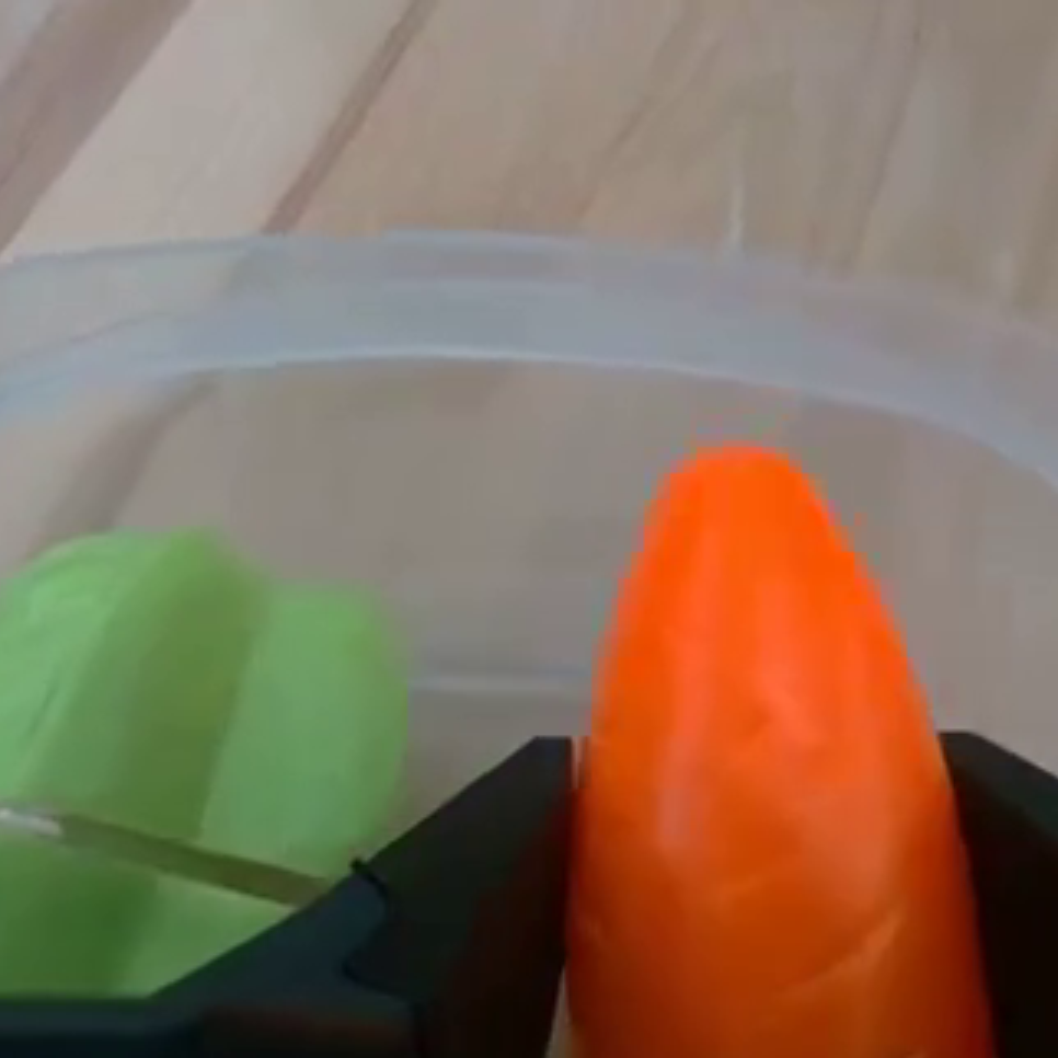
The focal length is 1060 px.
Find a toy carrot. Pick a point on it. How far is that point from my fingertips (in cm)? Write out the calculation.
Where the fingertips would meet: pixel (751, 777), depth: about 10.9 cm
Toy carrot: pixel (780, 1003), depth: about 8.3 cm
Ahead = object depth - fingertip depth = 8.3 - 10.9 = -2.6 cm
Right of the fingertips: about 0.0 cm
Down from the fingertips: about 1.3 cm
Distance = sqrt(ahead^2 + right^2 + down^2) = sqrt((-2.6)^2 + 0.0^2 + 1.3^2) = 2.9 cm
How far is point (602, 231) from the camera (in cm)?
17.9
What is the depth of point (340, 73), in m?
0.20
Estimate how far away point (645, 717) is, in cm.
9.0
